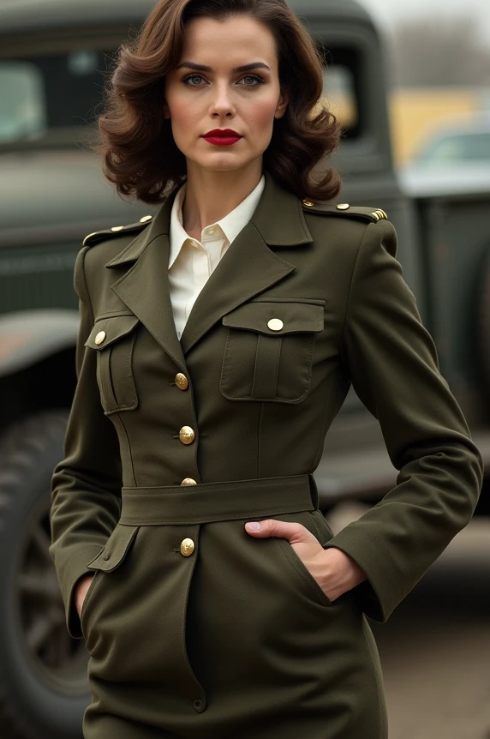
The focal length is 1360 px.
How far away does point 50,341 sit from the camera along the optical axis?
4168 mm

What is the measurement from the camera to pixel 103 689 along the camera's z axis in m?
2.08

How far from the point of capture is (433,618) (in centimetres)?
589

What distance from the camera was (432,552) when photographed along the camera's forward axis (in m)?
2.07

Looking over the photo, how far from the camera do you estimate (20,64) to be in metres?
5.40

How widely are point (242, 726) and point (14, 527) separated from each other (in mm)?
2137

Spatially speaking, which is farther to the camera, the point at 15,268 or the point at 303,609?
the point at 15,268

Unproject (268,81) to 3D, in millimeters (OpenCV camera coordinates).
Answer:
(36, -441, 2102)

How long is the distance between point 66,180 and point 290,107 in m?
2.88

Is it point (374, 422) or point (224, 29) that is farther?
point (374, 422)

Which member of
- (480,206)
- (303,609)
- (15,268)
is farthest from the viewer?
(480,206)

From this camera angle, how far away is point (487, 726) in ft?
14.3

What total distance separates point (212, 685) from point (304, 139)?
2.85 feet

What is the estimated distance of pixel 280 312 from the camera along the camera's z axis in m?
2.04

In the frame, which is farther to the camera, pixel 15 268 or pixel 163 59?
pixel 15 268

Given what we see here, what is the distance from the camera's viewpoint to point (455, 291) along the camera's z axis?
5605mm

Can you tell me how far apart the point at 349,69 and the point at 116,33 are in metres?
0.97

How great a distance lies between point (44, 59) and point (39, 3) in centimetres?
21

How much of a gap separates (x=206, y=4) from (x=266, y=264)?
406 mm

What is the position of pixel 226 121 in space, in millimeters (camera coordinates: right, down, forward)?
(-28, -375, 2071)

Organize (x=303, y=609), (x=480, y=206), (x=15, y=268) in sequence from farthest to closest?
(x=480, y=206) > (x=15, y=268) > (x=303, y=609)

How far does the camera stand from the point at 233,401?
2.02 meters

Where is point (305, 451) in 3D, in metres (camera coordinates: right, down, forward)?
(0.09, 0.12, 2.07)
